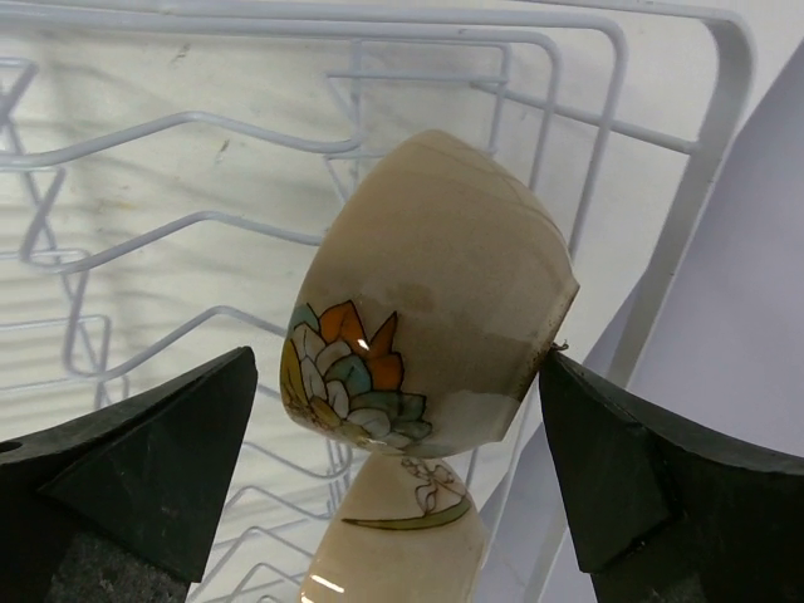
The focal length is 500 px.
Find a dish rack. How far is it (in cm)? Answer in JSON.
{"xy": [498, 34], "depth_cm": 20.7}
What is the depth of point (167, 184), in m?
0.195
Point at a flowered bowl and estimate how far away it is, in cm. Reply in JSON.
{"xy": [440, 288], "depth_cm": 12.5}
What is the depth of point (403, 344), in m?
0.124
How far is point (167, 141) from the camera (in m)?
0.187
